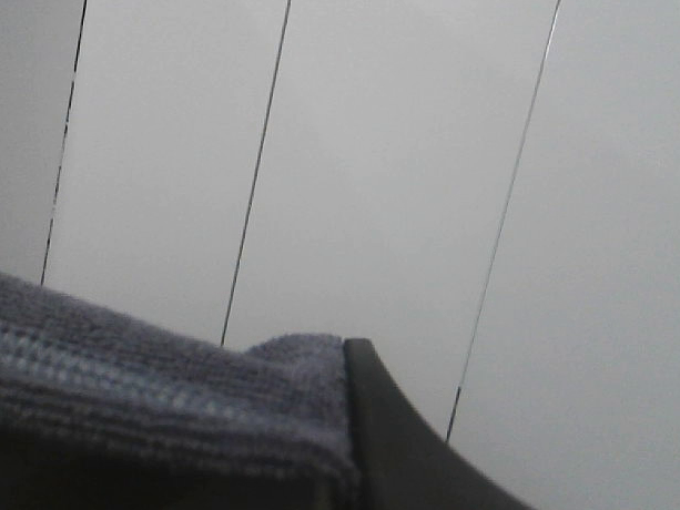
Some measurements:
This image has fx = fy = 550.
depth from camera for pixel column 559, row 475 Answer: 83.6 cm
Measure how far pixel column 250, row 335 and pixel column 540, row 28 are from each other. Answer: 61.0 cm
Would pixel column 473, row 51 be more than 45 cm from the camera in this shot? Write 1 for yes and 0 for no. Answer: 1
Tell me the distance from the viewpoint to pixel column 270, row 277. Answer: 85.7 cm
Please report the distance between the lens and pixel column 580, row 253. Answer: 78.3 cm
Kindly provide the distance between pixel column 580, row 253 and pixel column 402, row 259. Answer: 24.7 cm
